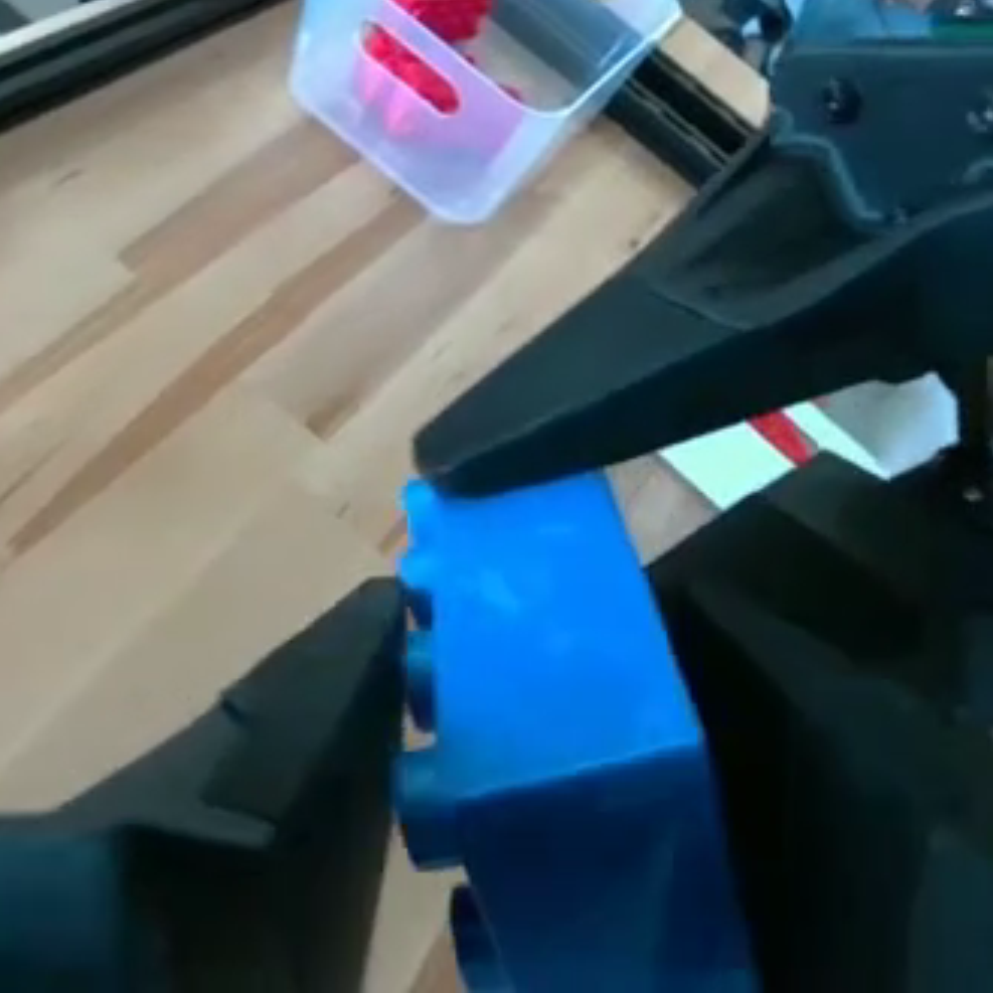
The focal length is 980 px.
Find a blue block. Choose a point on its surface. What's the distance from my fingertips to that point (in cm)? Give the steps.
Where the fingertips would meet: at (553, 629), depth: about 11.0 cm
Blue block: at (532, 689), depth: about 8.9 cm
Forward = object depth - fingertip depth = 8.9 - 11.0 = -2.1 cm
Right of the fingertips: about -0.4 cm
Down from the fingertips: about 0.2 cm
Straight-line distance = sqrt(forward^2 + right^2 + down^2) = sqrt((-2.1)^2 + (-0.4)^2 + 0.2^2) = 2.1 cm
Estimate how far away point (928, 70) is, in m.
0.124
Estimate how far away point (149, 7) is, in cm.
45.4
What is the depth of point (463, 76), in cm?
42.7
